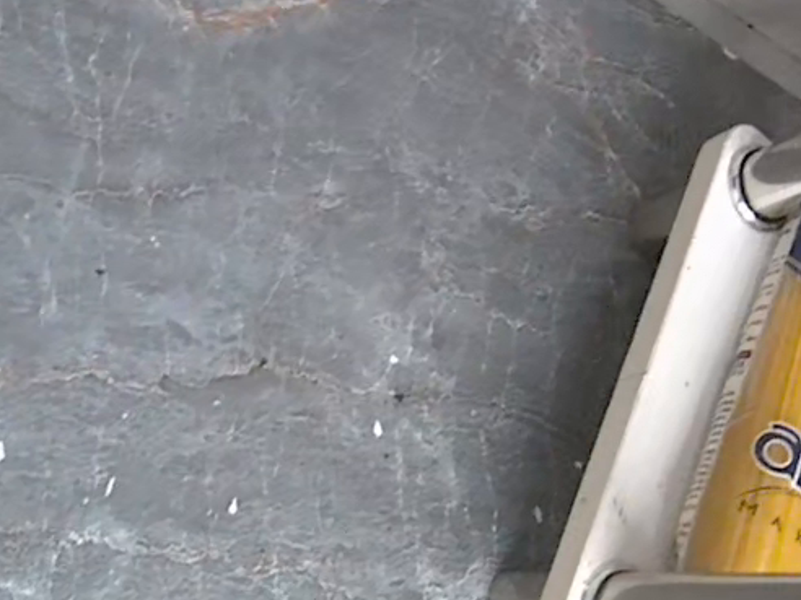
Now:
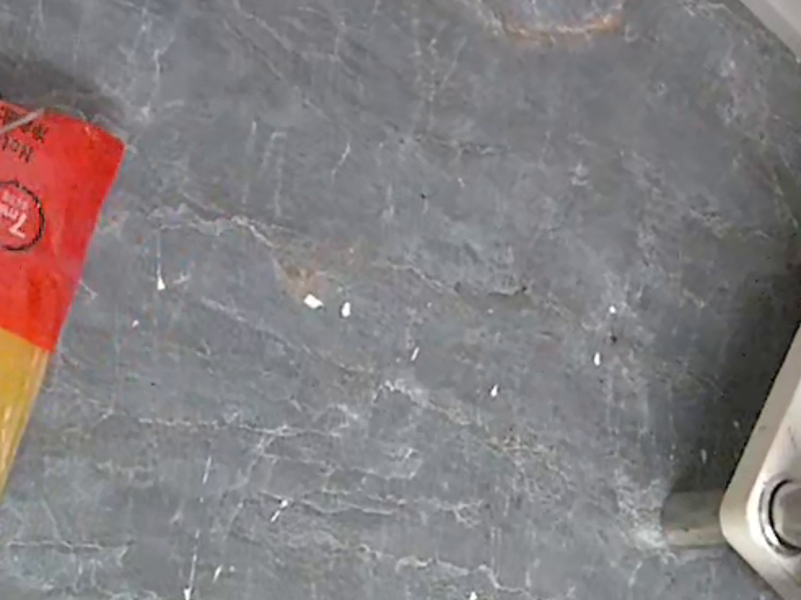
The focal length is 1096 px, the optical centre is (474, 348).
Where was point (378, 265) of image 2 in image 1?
[41, 381]
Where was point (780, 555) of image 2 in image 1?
out of view
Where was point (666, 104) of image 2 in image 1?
[445, 74]
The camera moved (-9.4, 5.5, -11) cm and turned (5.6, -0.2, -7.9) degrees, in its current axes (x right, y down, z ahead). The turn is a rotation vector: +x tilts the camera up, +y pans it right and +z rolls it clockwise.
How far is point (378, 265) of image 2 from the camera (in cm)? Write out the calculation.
Match in image 1: (41, 381)
Lens distortion: small
Corrected for the turn = (41, 381) rotated by (-5.6, 0.2, 7.9) degrees = (35, 428)
Shift in x = 35 - 378 = -343 px
Pixels from centre = 35 - 474 = -439 px
Depth = (focal length * move right - pixels from centre * move ahead) / shift = (1096 * (-9.4) - (-439) * (-11)) / (-343) = (-10302.4 - 4829) / (-343) = -15131.4 / (-343) = 44.1 cm
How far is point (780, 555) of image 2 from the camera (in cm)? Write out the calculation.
Match in image 1: out of view, so can't triangulate
Estimated depth ~ 44.0 cm
